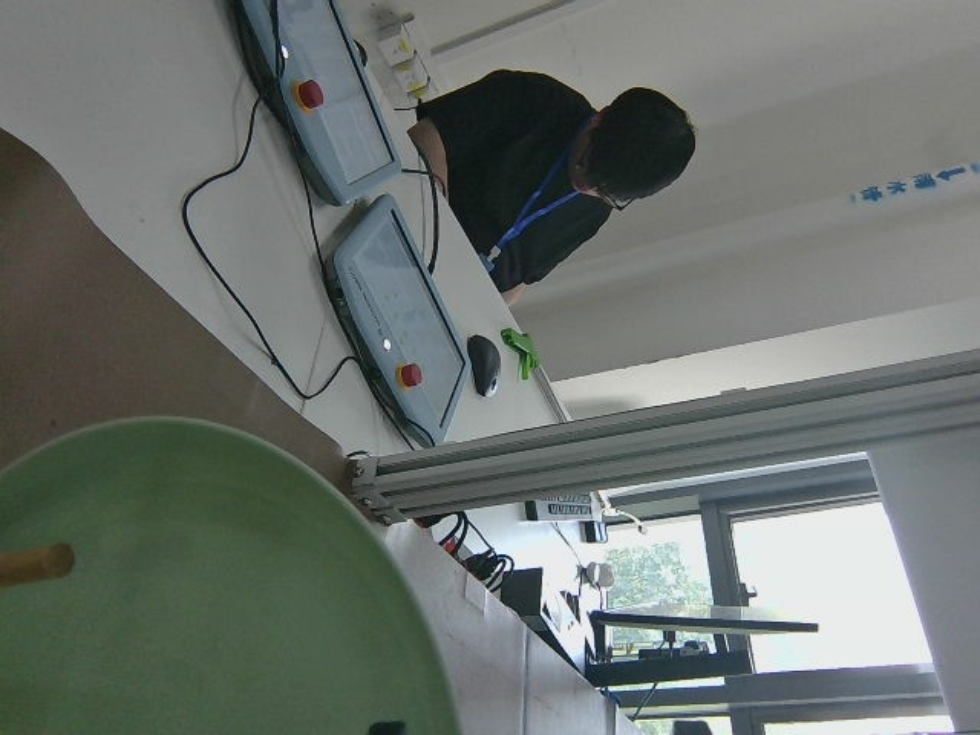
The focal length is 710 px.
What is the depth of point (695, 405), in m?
0.508
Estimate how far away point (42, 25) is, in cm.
52.3
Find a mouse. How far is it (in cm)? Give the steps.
Location: (484, 356)
Edges: (483, 337), (483, 395)
Apparent size = 395 - 337 = 58 px
Real size ≈ 9.9 cm
Depth = focal length · real size / apparent size = 710 · 9.9 / 58 = 121.2 cm
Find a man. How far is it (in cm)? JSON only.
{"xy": [536, 167], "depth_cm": 147.1}
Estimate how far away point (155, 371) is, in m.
0.428
